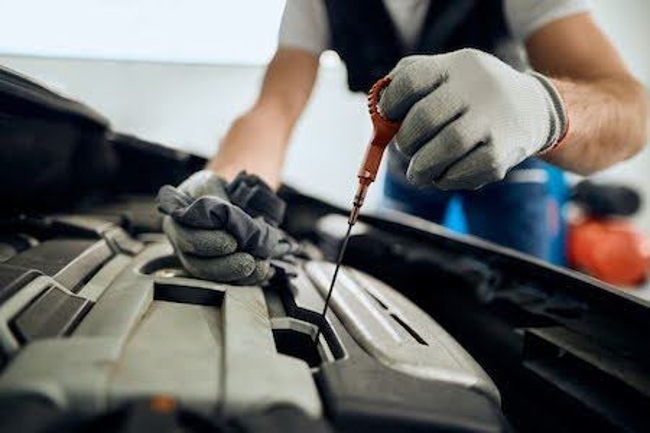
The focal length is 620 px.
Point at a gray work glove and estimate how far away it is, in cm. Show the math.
Pixel: (470, 117)
Endpoints: (380, 110), (566, 121)
Apparent size = sqrt((566 - 380)^2 + (121 - 110)^2) = 186 px
Actual size ≈ 16.0 cm
Depth = focal length * actual size / apparent size = 620 * 16.0 / 186 = 53.3 cm
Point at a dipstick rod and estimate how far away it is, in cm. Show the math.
Pixel: (334, 279)
Endpoints: (315, 342), (350, 224)
Apparent size = sqrt((350 - 315)^2 + (342 - 224)^2) = 123 px
Actual size ≈ 11.0 cm
Depth = focal length * actual size / apparent size = 620 * 11.0 / 123 = 55.4 cm
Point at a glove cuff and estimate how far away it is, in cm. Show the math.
Pixel: (555, 114)
Endpoints: (548, 78), (558, 145)
Apparent size = sqrt((558 - 548)^2 + (145 - 78)^2) = 68 px
Actual size ≈ 6.3 cm
Depth = focal length * actual size / apparent size = 620 * 6.3 / 68 = 57.4 cm
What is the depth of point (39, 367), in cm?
36.4
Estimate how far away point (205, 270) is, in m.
0.577
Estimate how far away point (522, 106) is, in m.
0.534
